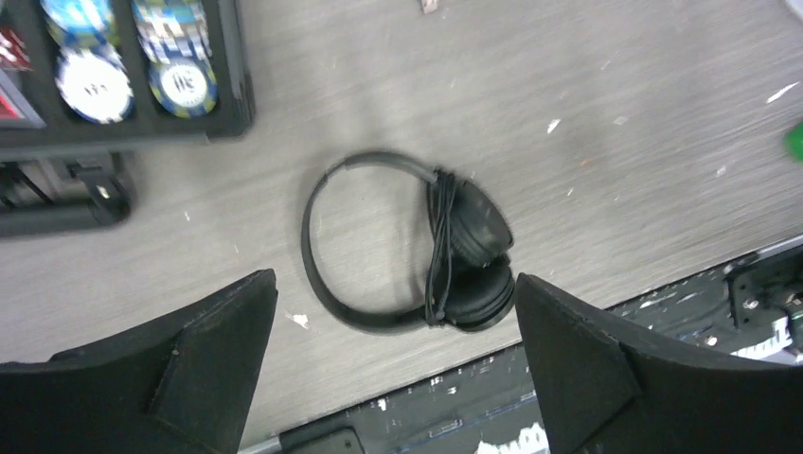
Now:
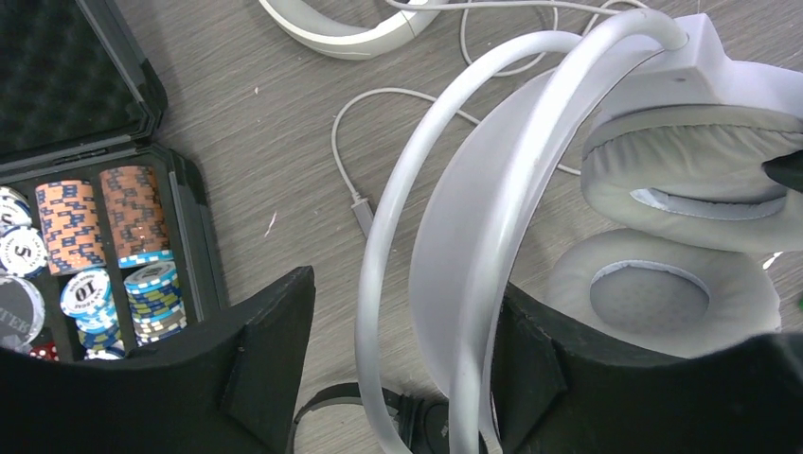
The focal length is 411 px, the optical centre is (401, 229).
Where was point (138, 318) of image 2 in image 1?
[149, 13]
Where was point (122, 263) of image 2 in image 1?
out of view
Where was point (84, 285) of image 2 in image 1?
out of view
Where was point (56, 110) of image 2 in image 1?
out of view
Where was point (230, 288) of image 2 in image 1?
[247, 27]
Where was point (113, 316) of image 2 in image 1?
[104, 13]
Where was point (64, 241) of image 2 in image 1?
out of view
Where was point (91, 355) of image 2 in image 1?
[75, 61]
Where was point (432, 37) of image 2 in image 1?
out of view
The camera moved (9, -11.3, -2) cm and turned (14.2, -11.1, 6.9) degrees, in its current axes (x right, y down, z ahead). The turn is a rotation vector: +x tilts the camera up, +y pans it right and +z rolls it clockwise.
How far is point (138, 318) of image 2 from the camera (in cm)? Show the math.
In image 1: (149, 13)
Lens distortion: small
Without the rotation = (149, 13) rotated by (-14.2, 11.1, -6.9) degrees = (249, 164)
Parallax in y = 164 - 318 = -154 px
Pixels from centre = 164 - 229 = -65 px
Depth = (focal length × move down - pixels from centre × move ahead) / parallax = (411 × (-11.3) - (-65) × (-2)) / (-154) = (-4644.3 - 130) / (-154) = -4774.3 / (-154) = 31.0 cm
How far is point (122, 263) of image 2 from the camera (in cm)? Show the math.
In image 1: out of view, so can't triangulate
Depth ≈ 30.4 cm
